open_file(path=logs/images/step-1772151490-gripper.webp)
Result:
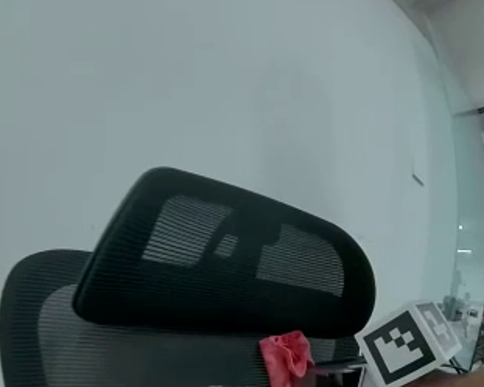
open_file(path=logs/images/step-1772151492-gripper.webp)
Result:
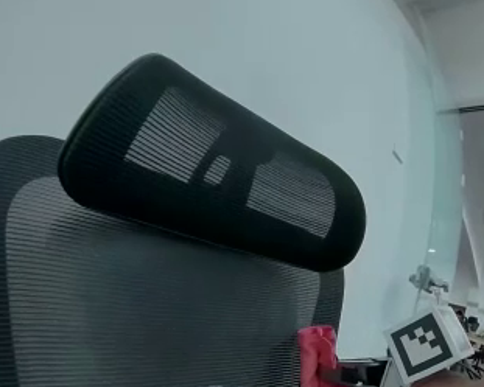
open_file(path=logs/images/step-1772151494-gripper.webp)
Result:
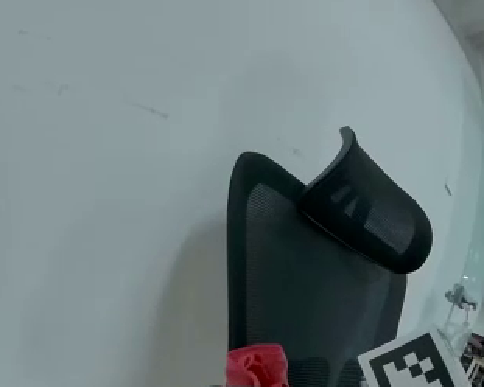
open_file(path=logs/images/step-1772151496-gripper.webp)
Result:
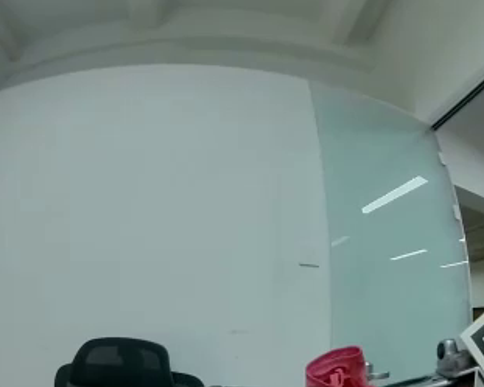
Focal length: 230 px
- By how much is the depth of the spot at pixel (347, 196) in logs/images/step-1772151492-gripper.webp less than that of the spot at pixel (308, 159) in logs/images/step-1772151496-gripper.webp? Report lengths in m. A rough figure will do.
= 0.86
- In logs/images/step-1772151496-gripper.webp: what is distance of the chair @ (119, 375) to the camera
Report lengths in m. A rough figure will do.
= 0.51
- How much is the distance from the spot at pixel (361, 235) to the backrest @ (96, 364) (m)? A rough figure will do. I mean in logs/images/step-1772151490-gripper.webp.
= 0.60
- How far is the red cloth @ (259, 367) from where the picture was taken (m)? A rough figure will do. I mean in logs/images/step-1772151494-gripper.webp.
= 0.20
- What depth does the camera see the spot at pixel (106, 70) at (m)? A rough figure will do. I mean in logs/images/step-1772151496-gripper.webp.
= 1.34
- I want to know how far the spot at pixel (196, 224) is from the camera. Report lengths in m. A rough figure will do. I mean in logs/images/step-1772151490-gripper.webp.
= 0.23
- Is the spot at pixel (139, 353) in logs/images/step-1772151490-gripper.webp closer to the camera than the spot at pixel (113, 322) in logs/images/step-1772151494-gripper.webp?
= yes
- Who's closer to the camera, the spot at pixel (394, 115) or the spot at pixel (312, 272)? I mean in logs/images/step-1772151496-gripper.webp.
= spot at pixel (312, 272)
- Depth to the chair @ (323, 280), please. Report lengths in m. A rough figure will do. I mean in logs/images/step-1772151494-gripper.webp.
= 0.37
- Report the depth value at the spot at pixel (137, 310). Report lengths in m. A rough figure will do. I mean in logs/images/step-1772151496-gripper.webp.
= 0.73
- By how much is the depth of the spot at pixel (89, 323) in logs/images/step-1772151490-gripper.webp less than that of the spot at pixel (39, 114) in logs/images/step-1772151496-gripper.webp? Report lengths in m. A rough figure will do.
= 0.94
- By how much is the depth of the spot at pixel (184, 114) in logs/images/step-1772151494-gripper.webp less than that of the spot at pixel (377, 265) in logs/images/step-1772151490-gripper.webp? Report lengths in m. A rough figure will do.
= 0.16
